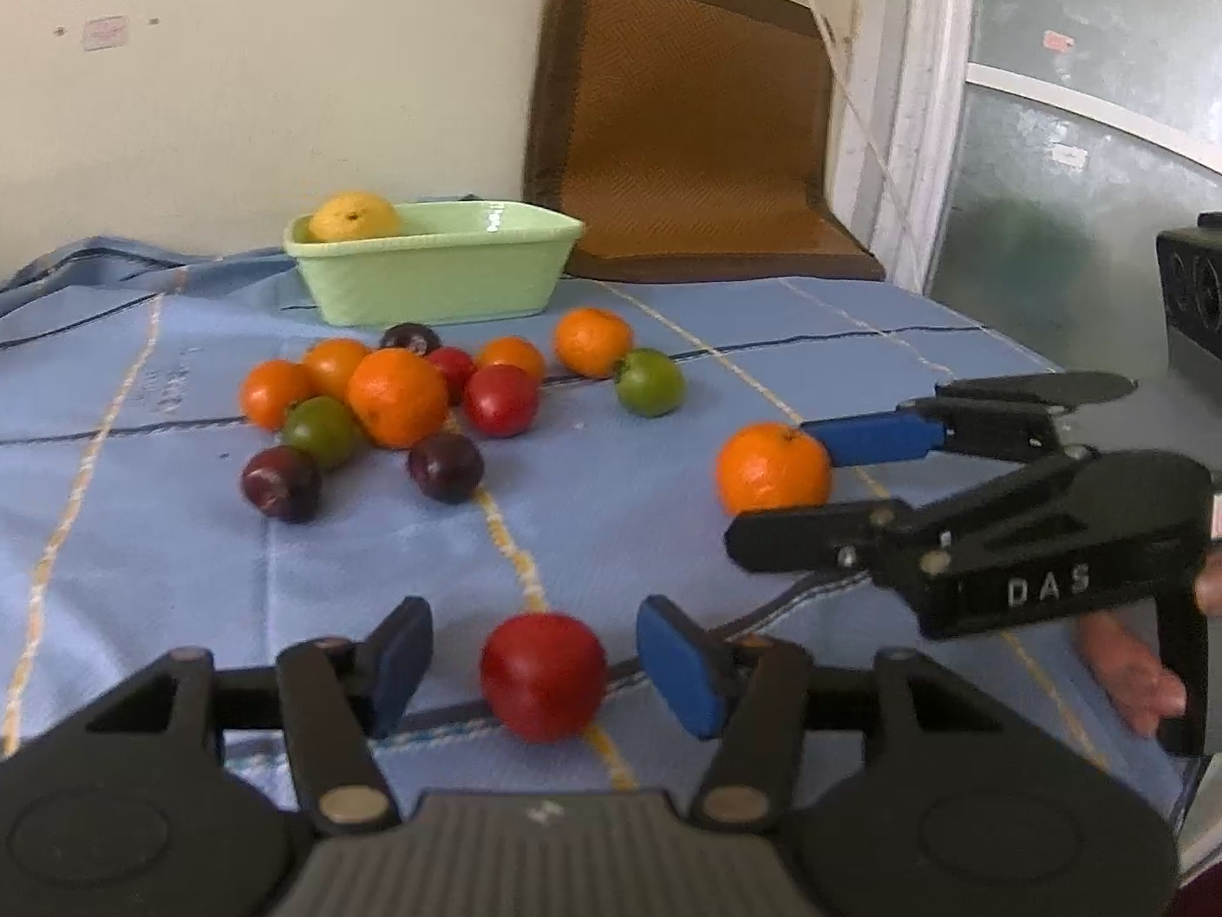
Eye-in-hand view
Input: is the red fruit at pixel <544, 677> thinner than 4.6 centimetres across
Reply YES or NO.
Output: YES.
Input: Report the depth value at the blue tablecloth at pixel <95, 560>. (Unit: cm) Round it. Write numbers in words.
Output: Seventeen centimetres.
